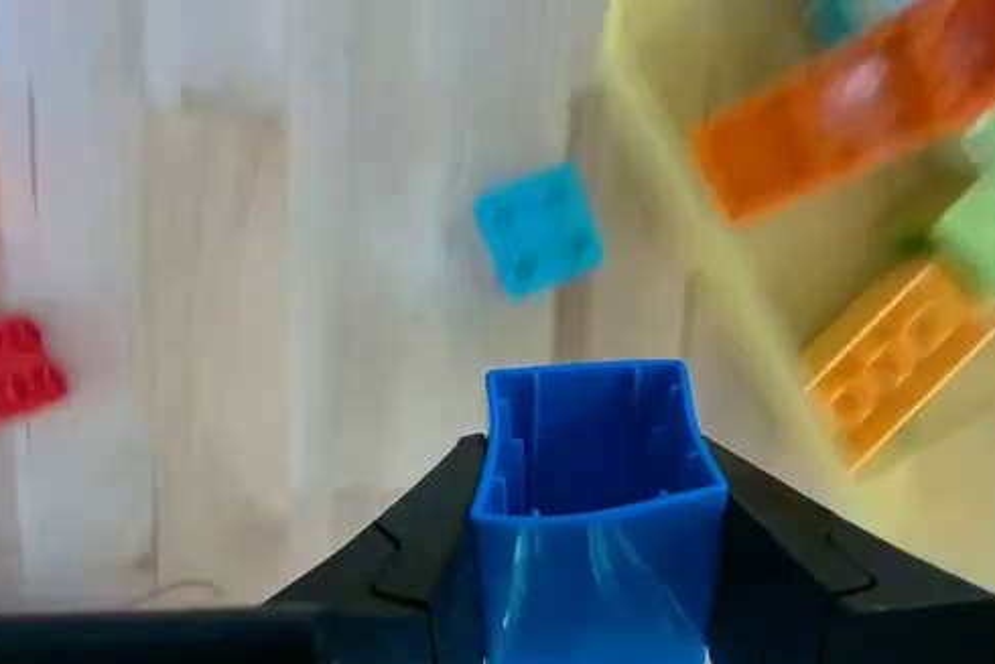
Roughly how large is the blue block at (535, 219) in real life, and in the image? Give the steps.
Physical size: about 3.3 cm
Edges: (520, 179), (560, 283)
Size in the image = sqrt((560 - 520)^2 + (283 - 179)^2) = 111 px
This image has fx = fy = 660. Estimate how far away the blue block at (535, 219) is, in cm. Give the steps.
Depth = focal length * physical size / size in the image = 660 * 3.3 / 111 = 19.6 cm
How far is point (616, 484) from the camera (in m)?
0.108
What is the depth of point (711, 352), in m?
0.225
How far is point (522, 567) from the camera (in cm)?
7.8
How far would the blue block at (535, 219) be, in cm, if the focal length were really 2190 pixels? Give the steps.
Depth = focal length * physical size / size in the image = 2190 * 3.3 / 111 = 65.1 cm
